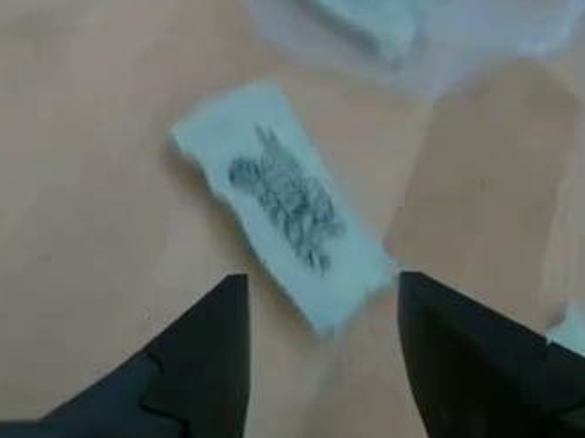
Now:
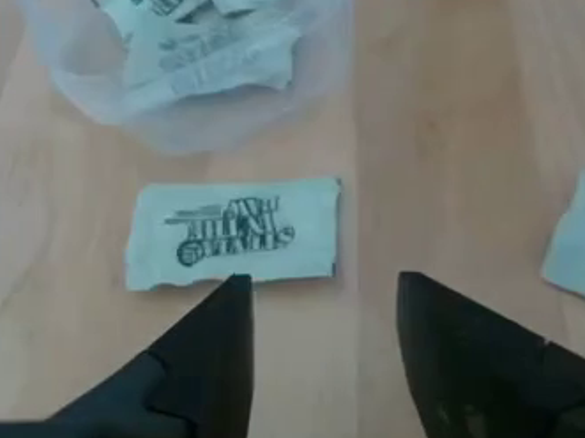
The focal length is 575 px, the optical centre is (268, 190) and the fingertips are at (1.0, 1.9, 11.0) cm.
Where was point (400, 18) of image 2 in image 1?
[494, 85]
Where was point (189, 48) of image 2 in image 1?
out of view
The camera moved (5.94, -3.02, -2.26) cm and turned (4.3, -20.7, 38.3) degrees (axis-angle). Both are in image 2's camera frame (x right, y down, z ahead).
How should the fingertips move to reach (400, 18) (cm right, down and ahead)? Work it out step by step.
Match in image 1: (494, 85)
Lens distortion: small
Without the rotation = (494, 85) rotated by (-4.3, 20.7, -38.3) degrees = (625, -103)
Shift in x = 625 − 400 = 225 px
Pixels from centre = 625 − 268 = 357 px
Depth = (focal length × move right − pixels from centre × move ahead) ÷ shift = (575 × 5.94 − 357 × (-2.26)) ÷ 225 = (3415.5 − (-806.82)) ÷ 225 = 4222.32 ÷ 225 = 18.8 cm
Right of the camera = (x − centre x) × depth ÷ focal length = (400 − 268) × 18.8 ÷ 575 = 4.3 cm
Down from the camera = (y − centre y) × depth ÷ focal length = (18 − 190) × 18.8 ÷ 575 = -5.6 cm
From the fingertips = (right, down, depth) − fingertips = (4.3, -5.6, 18.8) − (1.0, 1.9, 11.0) = (3.3, -7.5, 7.8) cm
Would closing now pinch that exact spot? no
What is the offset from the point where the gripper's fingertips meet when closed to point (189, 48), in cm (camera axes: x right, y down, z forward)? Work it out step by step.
Match in image 1: out of view, so can't triangulate
Depth ≈ 19.5 cm
Right of the camera = (x − centre x) × depth ÷ focal length = (189 − 268) × 19.5 ÷ 575 = -2.7 cm
Down from the camera = (y − centre y) × depth ÷ focal length = (48 − 190) × 19.5 ÷ 575 = -4.8 cm
From the fingertips = (right, down, depth) − fingertips = (-2.7, -4.8, 19.5) − (1.0, 1.9, 11.0) = (-3.7, -6.7, 8.5) cm
Would closing now pinch that exact spot? no
